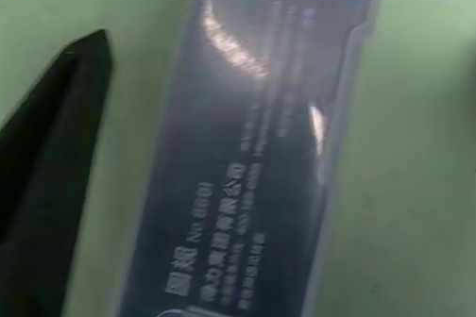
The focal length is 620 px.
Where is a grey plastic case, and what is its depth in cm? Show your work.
Location: (229, 238)
Opposite edges: (172, 76), (346, 114)
Size in pixels = √((346 - 172)² + (114 - 76)²) = 178 px
True size ≈ 3.2 cm
Depth = focal length · true size / size in pixels = 620 · 3.2 / 178 = 11.1 cm
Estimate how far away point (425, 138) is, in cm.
12.4
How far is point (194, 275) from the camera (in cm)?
10.6
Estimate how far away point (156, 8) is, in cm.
12.6
